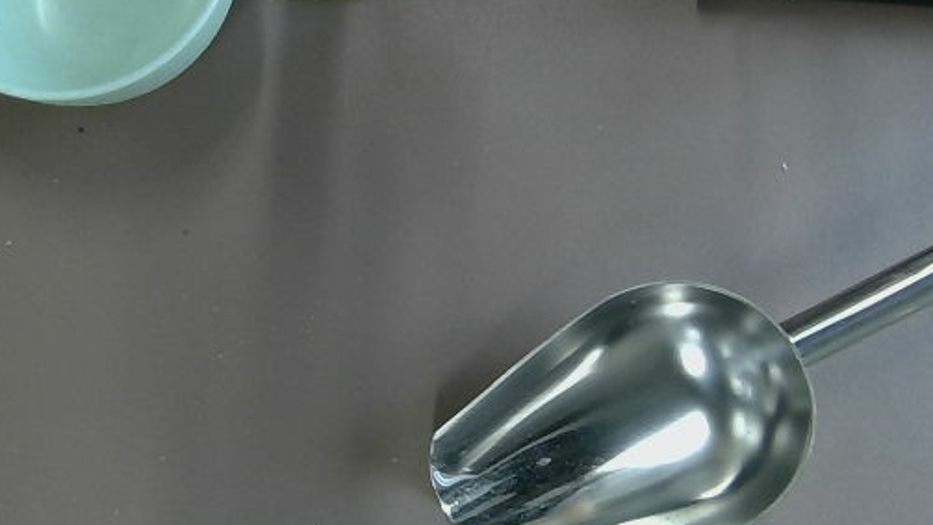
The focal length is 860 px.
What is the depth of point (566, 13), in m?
0.364
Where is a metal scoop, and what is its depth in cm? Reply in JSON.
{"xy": [653, 425], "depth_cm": 32.4}
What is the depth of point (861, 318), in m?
0.307
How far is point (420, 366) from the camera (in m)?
0.360
